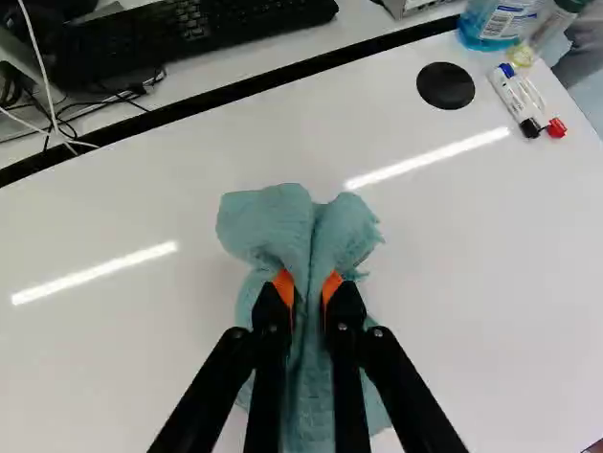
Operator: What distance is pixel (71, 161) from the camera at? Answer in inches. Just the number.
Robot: 13.6
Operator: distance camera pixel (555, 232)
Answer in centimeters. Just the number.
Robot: 29.1
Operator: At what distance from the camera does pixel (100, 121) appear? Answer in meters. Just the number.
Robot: 0.354
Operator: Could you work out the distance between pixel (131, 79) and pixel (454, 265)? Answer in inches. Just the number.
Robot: 21.1
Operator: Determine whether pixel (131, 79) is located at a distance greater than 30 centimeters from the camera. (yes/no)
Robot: Yes.
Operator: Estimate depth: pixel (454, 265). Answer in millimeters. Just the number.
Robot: 286
